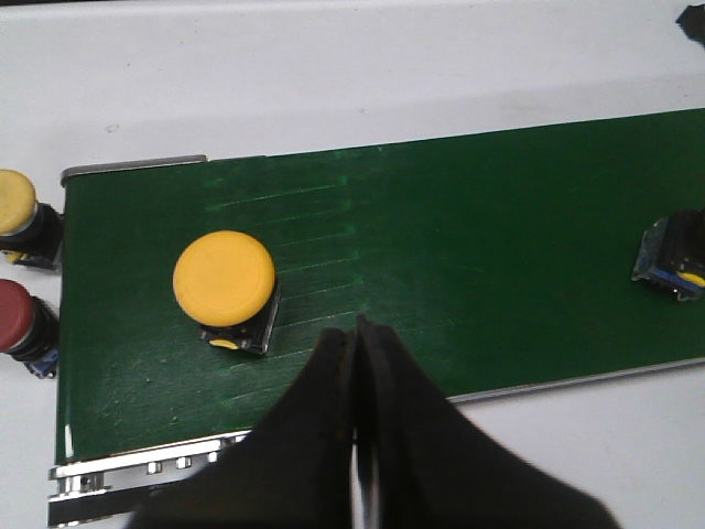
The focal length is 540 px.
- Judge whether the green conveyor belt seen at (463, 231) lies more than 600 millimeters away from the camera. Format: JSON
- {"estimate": false}
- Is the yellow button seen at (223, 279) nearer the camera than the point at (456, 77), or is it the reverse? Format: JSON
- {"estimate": "yellow button seen at (223, 279)"}
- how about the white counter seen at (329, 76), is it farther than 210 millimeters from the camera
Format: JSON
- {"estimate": true}
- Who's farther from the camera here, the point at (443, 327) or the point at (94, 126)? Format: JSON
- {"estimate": "point at (94, 126)"}
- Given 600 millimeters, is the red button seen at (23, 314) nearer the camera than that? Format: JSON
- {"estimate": true}
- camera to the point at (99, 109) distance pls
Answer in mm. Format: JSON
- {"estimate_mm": 393}
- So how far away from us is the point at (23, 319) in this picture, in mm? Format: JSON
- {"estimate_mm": 267}
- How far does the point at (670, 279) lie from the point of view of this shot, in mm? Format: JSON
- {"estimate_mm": 279}
